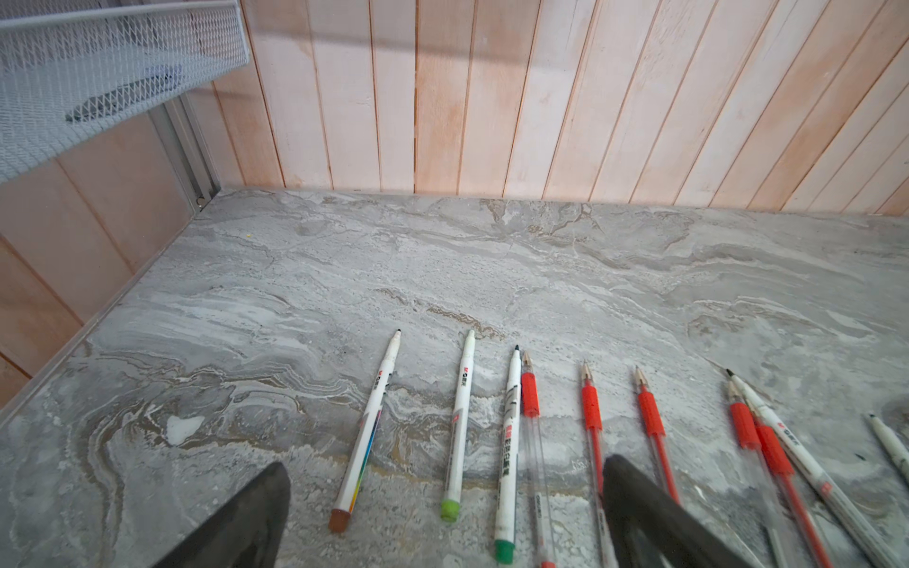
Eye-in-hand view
| fingertip plane to the red-gripped pen at (655, 429) | 9 cm |
| L/R of the red-gripped pen at (655, 429) w.r.t. gripper | right |
| fingertips to the white pen at (342, 510) | 11 cm |
| remaining stroke from fingertips to the white marker at (465, 373) | 12 cm |
